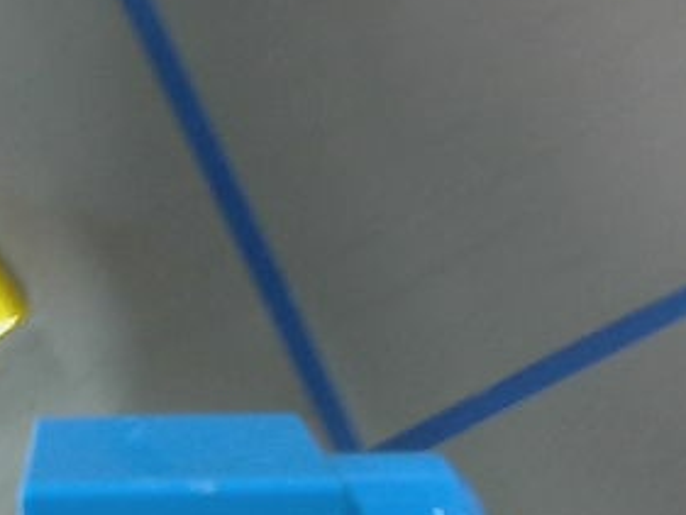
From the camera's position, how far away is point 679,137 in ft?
1.409

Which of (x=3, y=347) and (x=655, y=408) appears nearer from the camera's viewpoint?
(x=3, y=347)

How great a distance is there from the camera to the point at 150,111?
15.43 inches

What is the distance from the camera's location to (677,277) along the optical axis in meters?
0.430

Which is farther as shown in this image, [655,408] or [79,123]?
[655,408]

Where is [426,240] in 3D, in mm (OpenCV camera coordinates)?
(29, -6, 412)

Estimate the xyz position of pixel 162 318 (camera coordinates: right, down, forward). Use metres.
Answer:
(-0.063, 0.021, 0.394)

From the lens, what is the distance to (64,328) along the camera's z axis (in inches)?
15.26

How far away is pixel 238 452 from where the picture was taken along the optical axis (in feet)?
0.444

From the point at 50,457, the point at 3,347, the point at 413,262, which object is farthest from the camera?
the point at 413,262

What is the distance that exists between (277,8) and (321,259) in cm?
9.0

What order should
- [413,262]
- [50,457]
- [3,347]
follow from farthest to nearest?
[413,262]
[3,347]
[50,457]

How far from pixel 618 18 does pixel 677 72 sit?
0.029m

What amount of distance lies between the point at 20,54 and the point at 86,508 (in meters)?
0.290

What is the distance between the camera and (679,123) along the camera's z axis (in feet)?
1.409

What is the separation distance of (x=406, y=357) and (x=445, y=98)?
93 millimetres

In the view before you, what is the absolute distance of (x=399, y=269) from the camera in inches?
16.16

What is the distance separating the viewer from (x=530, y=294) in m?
0.420

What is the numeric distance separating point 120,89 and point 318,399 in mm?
130

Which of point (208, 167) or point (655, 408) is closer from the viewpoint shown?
point (208, 167)

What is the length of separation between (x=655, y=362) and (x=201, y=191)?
0.175m

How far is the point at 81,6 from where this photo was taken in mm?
387

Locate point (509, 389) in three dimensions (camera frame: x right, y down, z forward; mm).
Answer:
(59, 47, 419)
